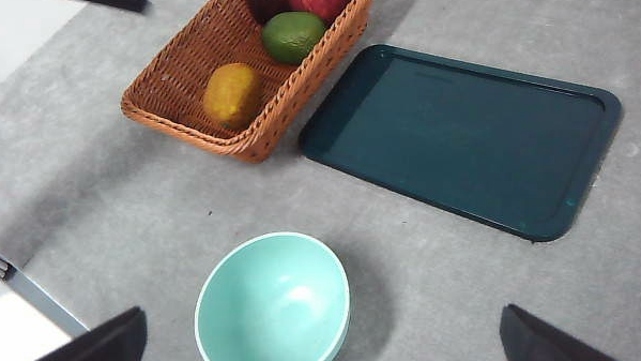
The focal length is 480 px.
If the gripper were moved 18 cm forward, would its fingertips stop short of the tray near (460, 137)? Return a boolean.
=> True
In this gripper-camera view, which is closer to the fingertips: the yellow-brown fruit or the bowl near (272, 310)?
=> The bowl
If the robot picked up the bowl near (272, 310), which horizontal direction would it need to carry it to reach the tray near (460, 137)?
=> Right
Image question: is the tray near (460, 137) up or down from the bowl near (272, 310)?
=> Up
